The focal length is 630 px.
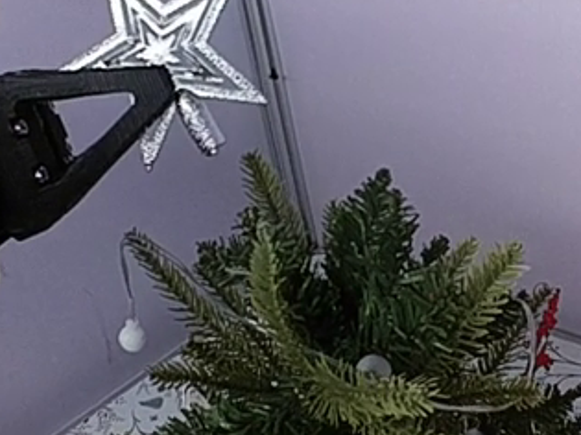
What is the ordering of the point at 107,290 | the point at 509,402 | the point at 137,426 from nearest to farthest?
the point at 509,402
the point at 137,426
the point at 107,290

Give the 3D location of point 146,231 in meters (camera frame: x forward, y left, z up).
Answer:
(0.822, 0.191, -0.019)

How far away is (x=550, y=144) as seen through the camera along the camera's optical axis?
0.615 meters

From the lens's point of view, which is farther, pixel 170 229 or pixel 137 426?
pixel 170 229

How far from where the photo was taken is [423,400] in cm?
21.1

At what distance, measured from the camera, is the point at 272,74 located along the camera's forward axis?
87.0 centimetres

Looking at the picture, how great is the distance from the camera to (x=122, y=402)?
755 mm

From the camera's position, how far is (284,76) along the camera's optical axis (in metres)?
0.871

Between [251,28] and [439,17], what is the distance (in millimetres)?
294

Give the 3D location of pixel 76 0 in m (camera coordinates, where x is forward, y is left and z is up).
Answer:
(0.666, 0.249, 0.245)

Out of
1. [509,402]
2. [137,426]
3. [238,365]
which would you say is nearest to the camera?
[509,402]

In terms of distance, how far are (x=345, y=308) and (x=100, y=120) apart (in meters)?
0.529

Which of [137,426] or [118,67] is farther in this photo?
[137,426]

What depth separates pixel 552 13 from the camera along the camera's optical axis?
54.1 cm

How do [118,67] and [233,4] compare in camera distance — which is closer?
[118,67]

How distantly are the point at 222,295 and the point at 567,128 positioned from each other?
45.0 cm

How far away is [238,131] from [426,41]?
32.1 centimetres

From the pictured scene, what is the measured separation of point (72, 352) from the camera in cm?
78.4

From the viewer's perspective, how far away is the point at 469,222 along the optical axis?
0.752 m

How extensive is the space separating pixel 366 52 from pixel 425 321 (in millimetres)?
556

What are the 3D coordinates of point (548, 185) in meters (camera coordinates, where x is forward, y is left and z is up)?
(0.640, -0.278, 0.033)

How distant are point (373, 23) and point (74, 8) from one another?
35.0cm

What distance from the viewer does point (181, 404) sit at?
736mm
